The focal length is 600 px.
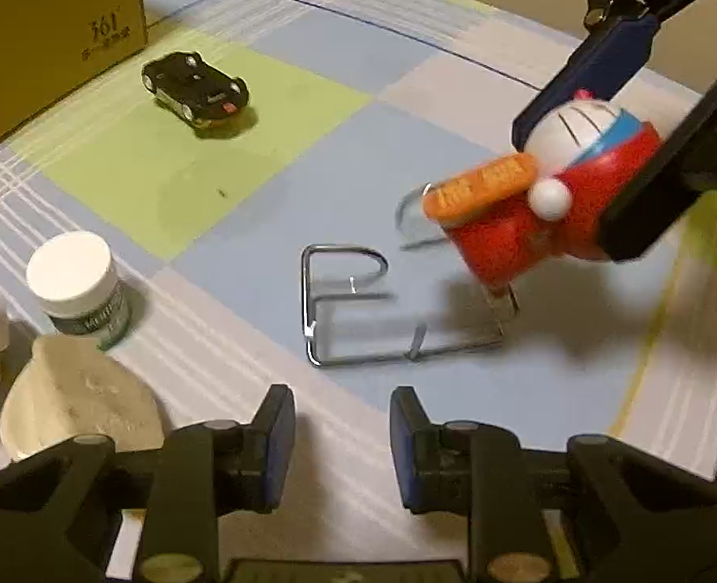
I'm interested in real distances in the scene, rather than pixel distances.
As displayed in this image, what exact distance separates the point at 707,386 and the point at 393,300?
0.13 meters

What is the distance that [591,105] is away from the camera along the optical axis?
5.48 inches

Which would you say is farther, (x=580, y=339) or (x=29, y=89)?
(x=29, y=89)

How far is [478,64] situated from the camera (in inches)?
13.14

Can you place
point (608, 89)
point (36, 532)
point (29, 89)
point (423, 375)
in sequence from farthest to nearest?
point (29, 89) → point (423, 375) → point (608, 89) → point (36, 532)

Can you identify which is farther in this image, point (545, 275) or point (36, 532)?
point (545, 275)

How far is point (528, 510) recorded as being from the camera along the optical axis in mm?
79

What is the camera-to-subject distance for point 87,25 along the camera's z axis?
11.05 inches

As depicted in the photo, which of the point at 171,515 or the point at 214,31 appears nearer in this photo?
the point at 171,515

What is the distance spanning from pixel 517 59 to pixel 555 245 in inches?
9.67

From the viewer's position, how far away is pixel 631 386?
20.1cm

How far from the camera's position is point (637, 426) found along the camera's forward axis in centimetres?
19.0

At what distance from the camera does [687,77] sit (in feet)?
2.41

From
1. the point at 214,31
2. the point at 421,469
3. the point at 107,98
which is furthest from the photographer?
the point at 214,31

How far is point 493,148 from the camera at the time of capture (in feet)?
0.93

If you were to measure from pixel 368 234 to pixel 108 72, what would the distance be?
0.651 feet

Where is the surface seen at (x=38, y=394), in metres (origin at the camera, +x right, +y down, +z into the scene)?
(-0.082, 0.027, 0.136)

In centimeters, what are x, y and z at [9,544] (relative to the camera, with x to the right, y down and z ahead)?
(-4.1, 3.1, 5.8)

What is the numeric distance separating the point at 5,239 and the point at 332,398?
0.527ft

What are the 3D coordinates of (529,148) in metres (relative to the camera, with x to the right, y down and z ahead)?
(0.044, -0.036, 0.145)

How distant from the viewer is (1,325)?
0.573 ft

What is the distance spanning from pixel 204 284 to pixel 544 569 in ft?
0.59

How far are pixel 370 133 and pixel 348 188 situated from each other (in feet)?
0.14
